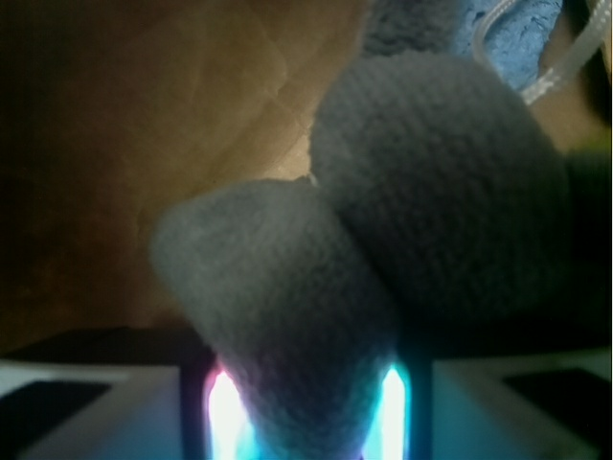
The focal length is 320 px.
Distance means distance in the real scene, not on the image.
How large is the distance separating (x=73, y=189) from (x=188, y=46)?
0.118ft

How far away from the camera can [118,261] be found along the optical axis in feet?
0.228

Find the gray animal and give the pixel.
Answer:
(384,248)

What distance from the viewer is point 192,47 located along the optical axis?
2.40 inches

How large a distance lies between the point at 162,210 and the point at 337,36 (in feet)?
0.185

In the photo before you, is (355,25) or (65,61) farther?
(355,25)

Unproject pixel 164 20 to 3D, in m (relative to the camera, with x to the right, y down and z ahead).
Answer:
(-0.024, -0.040, 0.056)

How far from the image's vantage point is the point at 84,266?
0.219 feet

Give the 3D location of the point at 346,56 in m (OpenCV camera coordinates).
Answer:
(0.013, -0.042, 0.072)

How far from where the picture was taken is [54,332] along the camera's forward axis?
0.069m

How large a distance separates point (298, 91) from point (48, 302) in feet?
0.239

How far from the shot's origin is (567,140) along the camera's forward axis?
0.199 feet

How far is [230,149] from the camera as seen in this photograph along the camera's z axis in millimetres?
71

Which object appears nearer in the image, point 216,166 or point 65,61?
point 65,61

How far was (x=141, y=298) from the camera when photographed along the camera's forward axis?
0.074 meters

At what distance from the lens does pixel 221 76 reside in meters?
0.066
